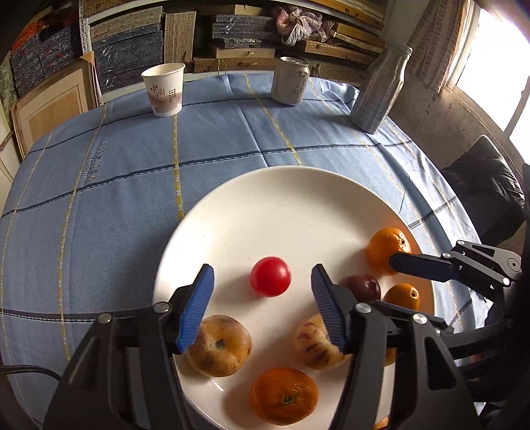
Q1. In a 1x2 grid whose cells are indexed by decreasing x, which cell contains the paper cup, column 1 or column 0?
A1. column 1

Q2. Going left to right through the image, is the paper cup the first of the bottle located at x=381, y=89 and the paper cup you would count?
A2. yes

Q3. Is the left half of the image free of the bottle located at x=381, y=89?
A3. yes

